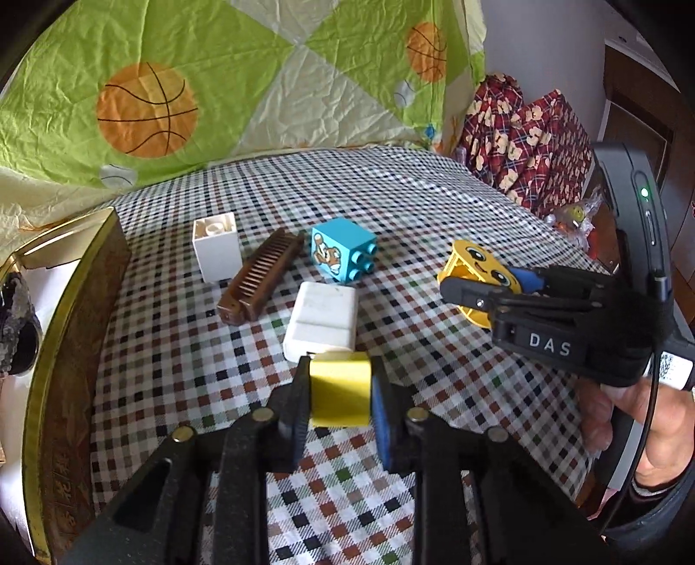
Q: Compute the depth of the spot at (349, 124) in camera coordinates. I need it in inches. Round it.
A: 17
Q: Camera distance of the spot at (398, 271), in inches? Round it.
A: 8
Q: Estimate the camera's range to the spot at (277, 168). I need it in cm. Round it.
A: 37
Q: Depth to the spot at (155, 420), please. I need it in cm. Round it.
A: 10
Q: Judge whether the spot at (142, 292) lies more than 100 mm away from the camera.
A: Yep.
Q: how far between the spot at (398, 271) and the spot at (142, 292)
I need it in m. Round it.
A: 0.21
